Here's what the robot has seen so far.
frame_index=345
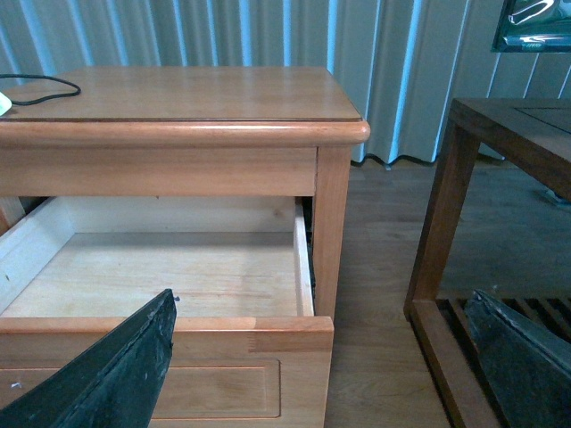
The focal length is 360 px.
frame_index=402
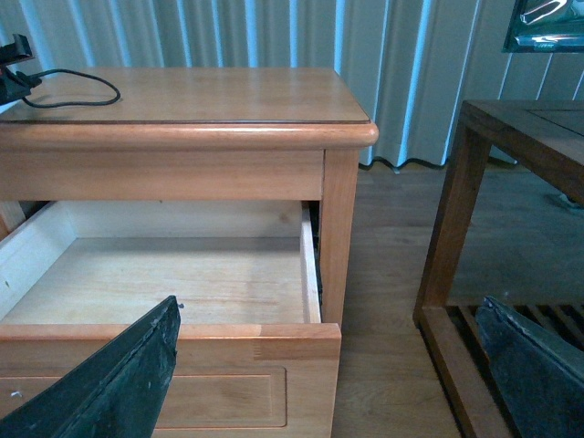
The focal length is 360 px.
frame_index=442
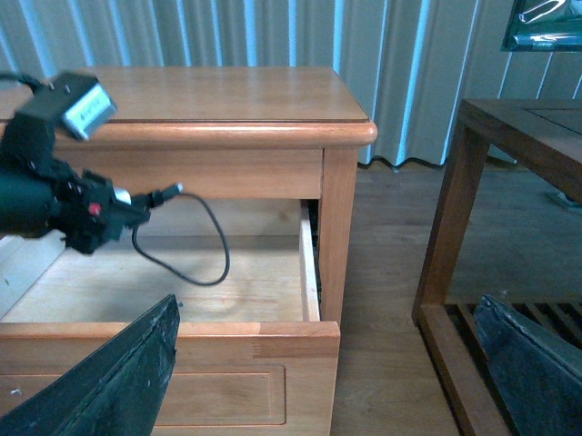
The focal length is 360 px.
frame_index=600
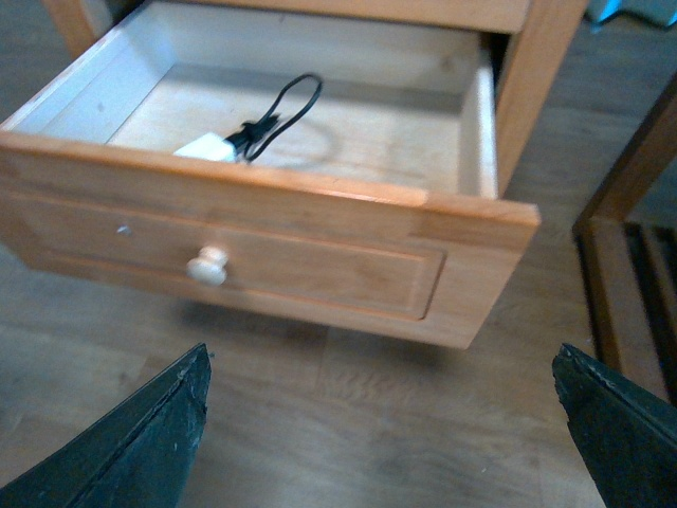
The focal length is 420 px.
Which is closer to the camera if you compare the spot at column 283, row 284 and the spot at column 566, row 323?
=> That's the spot at column 283, row 284.
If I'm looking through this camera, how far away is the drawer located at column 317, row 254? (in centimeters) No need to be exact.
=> Roughly 26 centimeters.
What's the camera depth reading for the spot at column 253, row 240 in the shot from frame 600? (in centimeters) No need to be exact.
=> 26 centimeters from the camera.
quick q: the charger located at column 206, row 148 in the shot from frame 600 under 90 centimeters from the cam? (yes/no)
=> Yes
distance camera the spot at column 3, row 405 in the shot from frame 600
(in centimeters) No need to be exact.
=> It's about 56 centimeters away.
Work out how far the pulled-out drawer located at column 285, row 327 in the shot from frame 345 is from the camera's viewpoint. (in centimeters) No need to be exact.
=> The depth is 25 centimeters.
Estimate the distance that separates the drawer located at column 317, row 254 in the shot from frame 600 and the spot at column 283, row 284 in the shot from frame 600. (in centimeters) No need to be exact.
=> The distance is about 5 centimeters.
